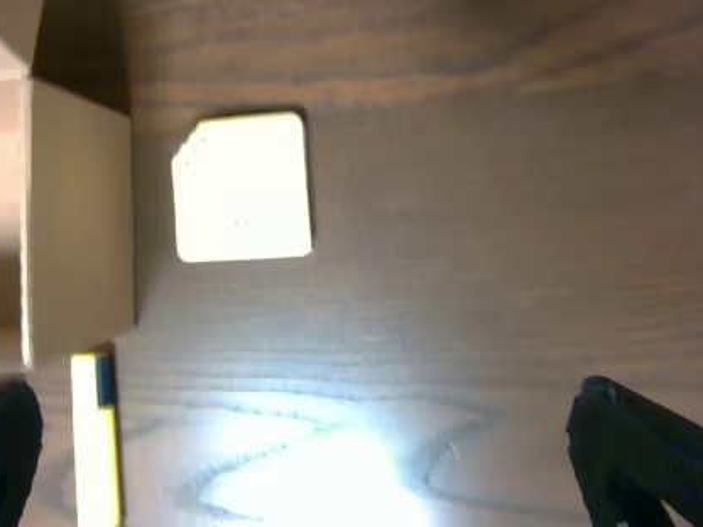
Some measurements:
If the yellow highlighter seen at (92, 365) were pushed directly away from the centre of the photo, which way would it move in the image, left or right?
Left

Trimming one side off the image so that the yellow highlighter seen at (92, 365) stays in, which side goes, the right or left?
Right

